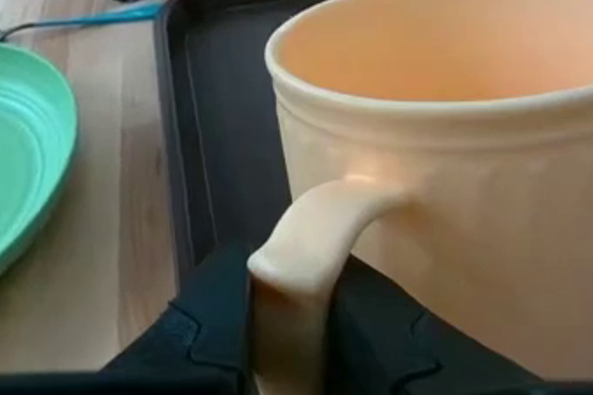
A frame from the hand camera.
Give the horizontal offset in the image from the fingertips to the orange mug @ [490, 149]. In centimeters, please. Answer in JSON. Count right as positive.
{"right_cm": 3.1}
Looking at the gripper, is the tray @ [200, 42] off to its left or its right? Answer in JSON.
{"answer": "left"}
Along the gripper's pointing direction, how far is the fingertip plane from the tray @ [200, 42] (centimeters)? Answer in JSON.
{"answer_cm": 35.8}
